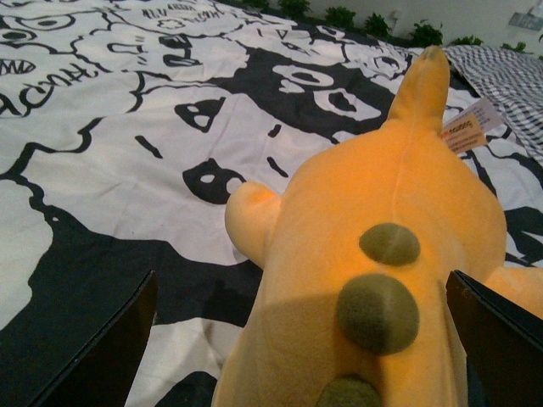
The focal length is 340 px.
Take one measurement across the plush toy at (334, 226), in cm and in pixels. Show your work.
Physical size ≈ 15.6 cm
Opposite edges: (226, 226), (505, 226)
Size in the image = 505 − 226 = 279 px
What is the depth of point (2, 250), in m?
0.226
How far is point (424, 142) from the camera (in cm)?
17.7
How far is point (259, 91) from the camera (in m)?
0.522
